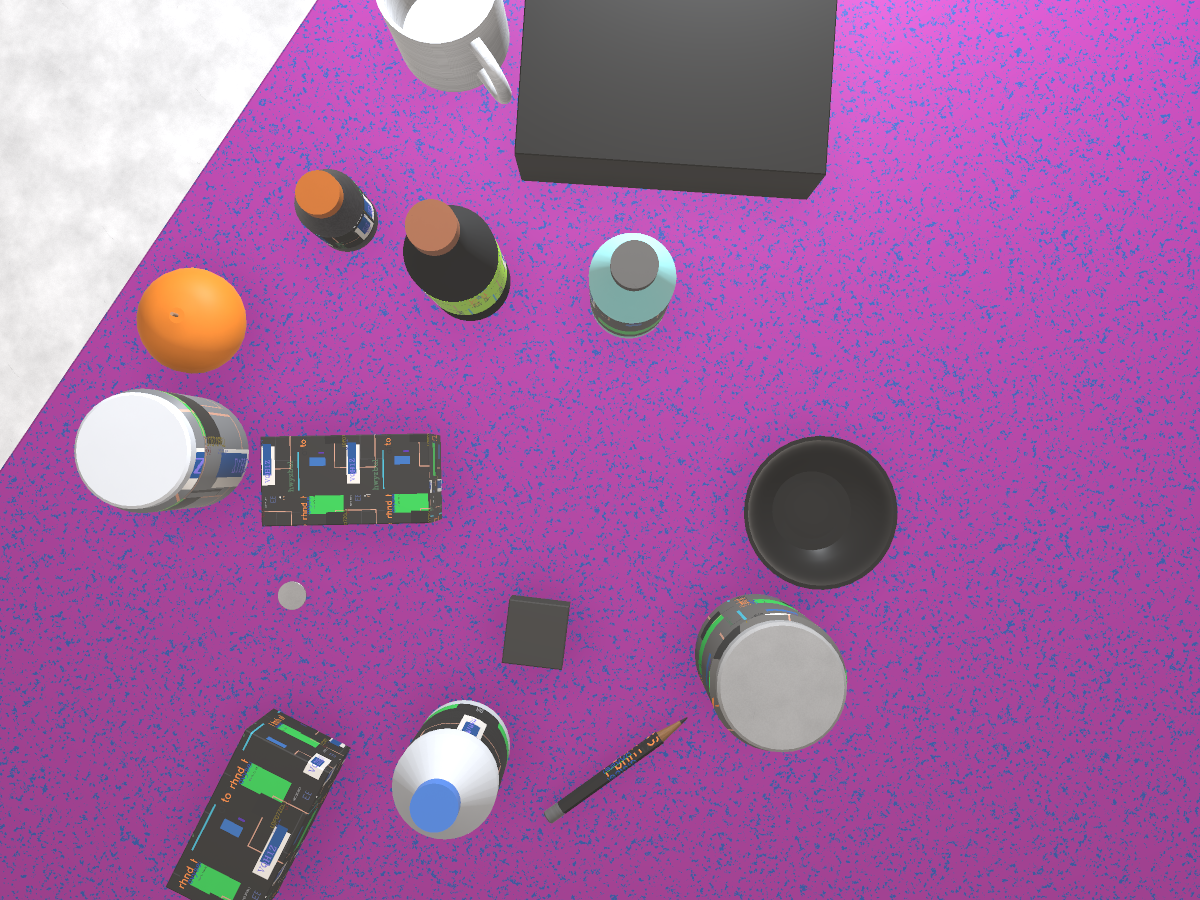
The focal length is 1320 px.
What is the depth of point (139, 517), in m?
0.98
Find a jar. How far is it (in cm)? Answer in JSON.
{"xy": [770, 673], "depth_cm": 83.1}
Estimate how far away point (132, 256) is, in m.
1.69
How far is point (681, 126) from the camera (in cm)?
90.1
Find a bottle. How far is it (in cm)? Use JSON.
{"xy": [631, 284], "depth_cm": 80.9}
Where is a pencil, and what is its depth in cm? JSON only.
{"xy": [610, 772], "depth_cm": 97.3}
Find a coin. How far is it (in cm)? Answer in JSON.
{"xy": [292, 595], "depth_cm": 98.2}
